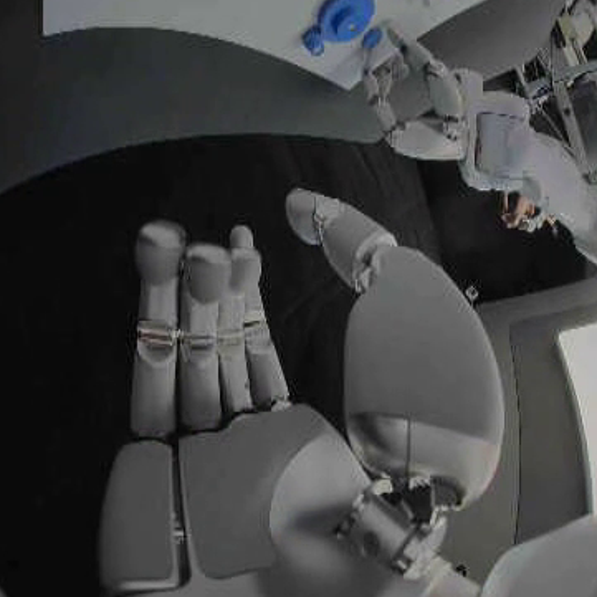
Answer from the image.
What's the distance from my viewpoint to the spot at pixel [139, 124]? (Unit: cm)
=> The depth is 17.7 centimeters.
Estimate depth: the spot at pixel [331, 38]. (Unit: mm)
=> About 162 millimeters.
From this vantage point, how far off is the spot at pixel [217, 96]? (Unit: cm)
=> 20.9 centimeters from the camera.
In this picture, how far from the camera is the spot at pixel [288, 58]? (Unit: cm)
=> 19.3 centimeters from the camera.
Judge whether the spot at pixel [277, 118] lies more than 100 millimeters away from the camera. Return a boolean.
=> true
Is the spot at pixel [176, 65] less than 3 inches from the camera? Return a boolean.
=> false
